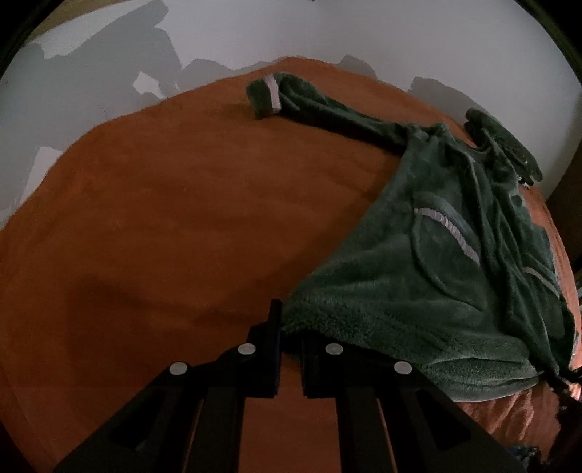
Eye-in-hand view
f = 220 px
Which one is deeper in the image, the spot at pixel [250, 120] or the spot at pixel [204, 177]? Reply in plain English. I'd go with the spot at pixel [250, 120].
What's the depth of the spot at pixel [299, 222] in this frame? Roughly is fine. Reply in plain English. I'd estimate 22 cm.
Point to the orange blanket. [174, 218]
